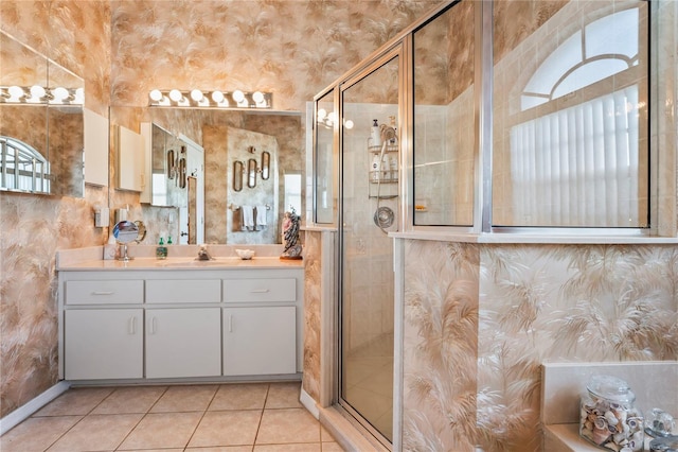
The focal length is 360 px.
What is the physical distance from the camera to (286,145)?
2893 millimetres

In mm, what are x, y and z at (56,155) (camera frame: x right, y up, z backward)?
(-1721, 429, -2195)

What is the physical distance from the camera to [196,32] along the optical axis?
2822 millimetres

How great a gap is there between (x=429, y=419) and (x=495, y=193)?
84cm

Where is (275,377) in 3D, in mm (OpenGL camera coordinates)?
(-434, -1040, -2480)

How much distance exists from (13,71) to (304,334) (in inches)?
84.2

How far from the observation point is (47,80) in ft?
6.88

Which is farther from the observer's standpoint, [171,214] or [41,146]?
[171,214]

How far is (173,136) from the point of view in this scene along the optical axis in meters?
2.84

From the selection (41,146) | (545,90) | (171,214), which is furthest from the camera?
(171,214)

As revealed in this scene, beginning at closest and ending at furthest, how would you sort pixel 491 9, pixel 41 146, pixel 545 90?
pixel 491 9
pixel 545 90
pixel 41 146

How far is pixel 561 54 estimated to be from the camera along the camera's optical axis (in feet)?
5.09

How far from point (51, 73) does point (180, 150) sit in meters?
0.89

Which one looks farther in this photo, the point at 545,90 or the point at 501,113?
the point at 545,90

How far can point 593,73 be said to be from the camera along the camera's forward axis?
139 cm

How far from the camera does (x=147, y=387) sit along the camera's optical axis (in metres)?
2.40

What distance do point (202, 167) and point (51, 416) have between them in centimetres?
182

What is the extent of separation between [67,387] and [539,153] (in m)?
3.07

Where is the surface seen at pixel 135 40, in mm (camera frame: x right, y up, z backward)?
(-1590, 1442, -2809)

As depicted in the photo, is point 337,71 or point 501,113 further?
point 337,71

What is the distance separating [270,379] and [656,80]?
254cm

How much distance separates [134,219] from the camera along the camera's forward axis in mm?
2848

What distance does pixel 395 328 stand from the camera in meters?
1.50
